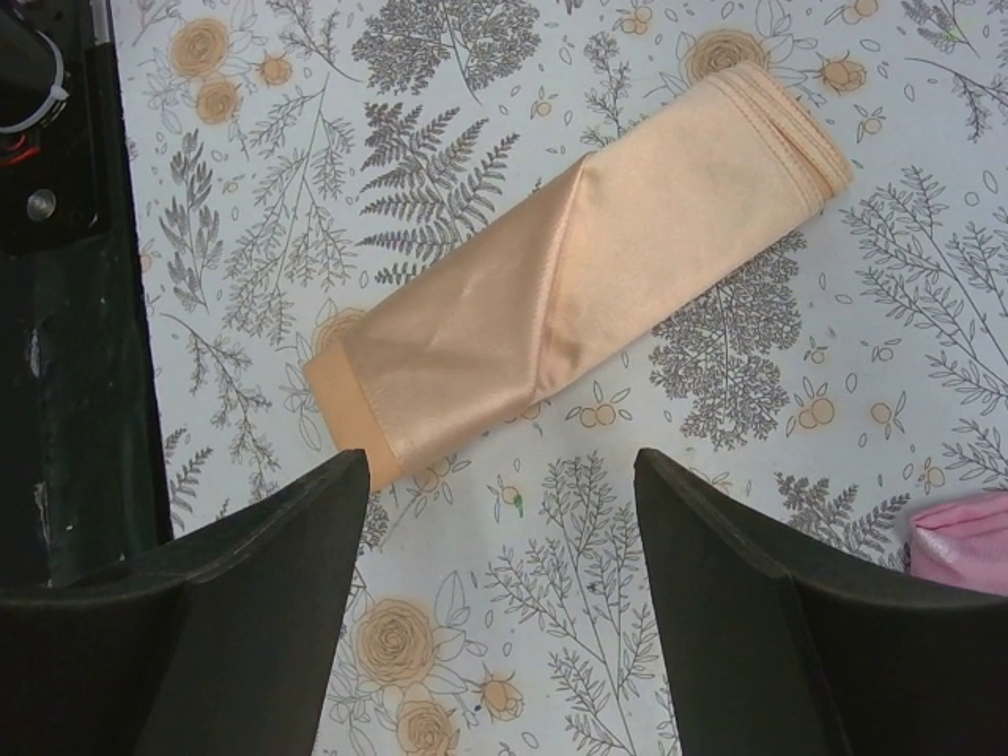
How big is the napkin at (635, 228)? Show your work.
True size: about 25.1 cm
Edges: (334, 440), (804, 111)
Apparent size = sqrt((804 - 334)^2 + (440 - 111)^2) = 574 px
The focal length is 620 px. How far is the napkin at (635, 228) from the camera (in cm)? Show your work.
Depth = focal length * true size / apparent size = 620 * 25.1 / 574 = 27.1 cm
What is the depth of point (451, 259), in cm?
29.7
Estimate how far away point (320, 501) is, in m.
0.112
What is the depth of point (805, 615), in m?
0.065
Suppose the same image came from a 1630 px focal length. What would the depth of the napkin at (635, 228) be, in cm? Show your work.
Depth = focal length * true size / apparent size = 1630 * 25.1 / 574 = 71.3 cm
